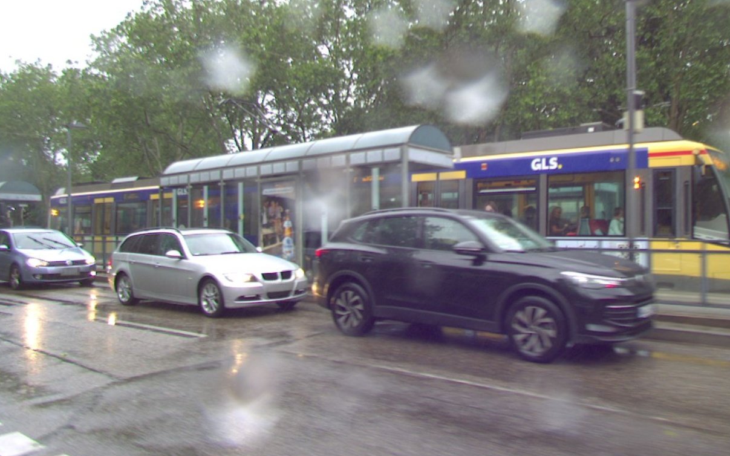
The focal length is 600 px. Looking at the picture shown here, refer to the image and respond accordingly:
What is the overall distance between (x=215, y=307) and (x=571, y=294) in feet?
19.5

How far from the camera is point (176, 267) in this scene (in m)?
10.5

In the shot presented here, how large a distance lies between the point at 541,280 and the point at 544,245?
169 cm

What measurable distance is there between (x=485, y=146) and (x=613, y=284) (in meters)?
7.67

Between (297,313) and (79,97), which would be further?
(79,97)

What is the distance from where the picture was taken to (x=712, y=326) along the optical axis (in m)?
7.28

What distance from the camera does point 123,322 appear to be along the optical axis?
12.0m

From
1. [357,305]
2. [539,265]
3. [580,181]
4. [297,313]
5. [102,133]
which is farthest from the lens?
[102,133]

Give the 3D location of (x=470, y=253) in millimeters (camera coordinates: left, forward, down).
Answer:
(-1410, 7901, 331)

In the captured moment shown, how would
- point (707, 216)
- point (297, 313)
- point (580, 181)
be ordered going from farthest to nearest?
1. point (580, 181)
2. point (707, 216)
3. point (297, 313)

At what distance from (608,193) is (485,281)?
575 centimetres

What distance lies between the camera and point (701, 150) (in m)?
10.4

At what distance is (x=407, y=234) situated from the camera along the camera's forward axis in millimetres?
9157

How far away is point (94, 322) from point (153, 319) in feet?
2.81

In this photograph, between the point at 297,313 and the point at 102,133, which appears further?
the point at 102,133

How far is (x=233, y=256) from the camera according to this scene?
10716 millimetres

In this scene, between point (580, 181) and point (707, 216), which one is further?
point (580, 181)

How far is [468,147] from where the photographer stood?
44.6 feet

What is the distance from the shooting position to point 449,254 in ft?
22.4

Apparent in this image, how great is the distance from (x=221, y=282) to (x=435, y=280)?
4.19 m

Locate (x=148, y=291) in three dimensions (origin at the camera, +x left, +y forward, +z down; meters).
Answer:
(3.77, 11.06, 1.09)

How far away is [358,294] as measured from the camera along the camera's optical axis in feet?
25.5

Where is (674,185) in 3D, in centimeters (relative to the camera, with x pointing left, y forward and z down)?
(-564, 1051, -74)
